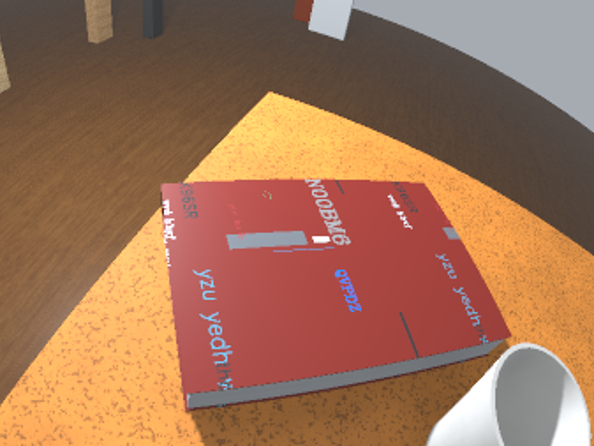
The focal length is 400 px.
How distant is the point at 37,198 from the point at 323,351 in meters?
1.311

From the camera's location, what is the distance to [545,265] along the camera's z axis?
1.320 feet

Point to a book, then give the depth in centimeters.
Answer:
(316, 288), 25.1 centimeters

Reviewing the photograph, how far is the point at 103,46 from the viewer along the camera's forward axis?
216.0 centimetres

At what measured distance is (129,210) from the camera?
120.9cm

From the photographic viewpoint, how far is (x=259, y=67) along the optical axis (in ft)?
7.267

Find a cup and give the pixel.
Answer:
(527, 429)

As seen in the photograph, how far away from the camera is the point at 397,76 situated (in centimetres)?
266.0

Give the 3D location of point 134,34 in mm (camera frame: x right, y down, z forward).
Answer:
(-1009, -1341, 2369)

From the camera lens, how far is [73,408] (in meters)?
0.184

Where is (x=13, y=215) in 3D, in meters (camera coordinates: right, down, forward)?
(-0.929, -0.061, 1.083)

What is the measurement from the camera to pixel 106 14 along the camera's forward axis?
7.037ft

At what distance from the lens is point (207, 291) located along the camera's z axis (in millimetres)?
229

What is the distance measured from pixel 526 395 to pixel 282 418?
161 millimetres
